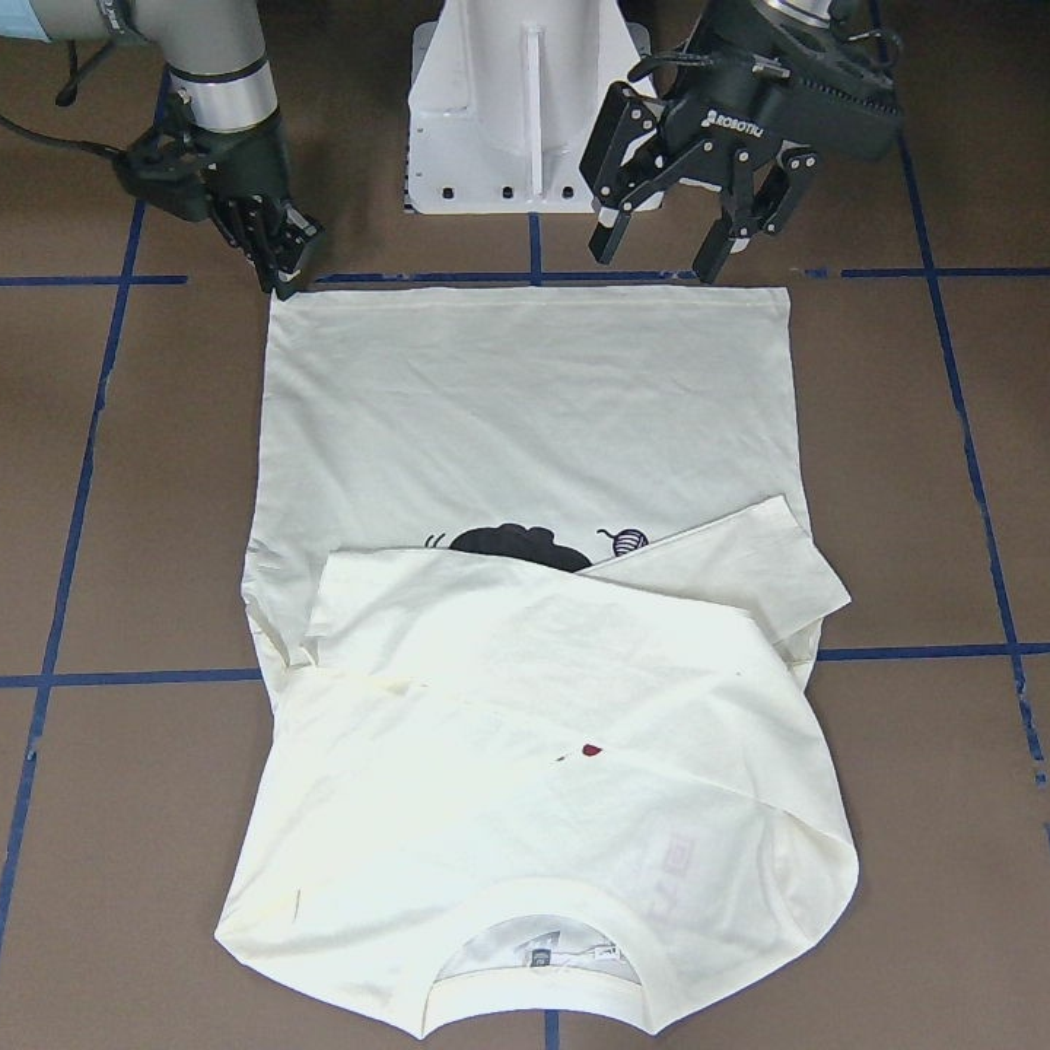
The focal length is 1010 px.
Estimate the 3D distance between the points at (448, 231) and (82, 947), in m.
0.71
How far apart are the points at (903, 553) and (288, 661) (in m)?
0.53
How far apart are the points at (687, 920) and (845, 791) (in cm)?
15.6
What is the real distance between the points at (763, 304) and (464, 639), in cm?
44.6
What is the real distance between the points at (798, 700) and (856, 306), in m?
0.42
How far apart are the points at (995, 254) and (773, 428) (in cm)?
32.4
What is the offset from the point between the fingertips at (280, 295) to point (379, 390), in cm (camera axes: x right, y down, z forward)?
9.9, 9.3, -2.0
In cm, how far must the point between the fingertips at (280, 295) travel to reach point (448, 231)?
18.0
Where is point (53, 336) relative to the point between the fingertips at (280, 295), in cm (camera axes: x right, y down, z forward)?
-21.0, 4.1, -1.1
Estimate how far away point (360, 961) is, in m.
0.73
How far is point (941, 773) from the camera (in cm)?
81.1
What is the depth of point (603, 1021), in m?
0.72
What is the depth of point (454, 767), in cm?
79.1
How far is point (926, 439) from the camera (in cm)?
94.2
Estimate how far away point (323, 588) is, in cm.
84.3
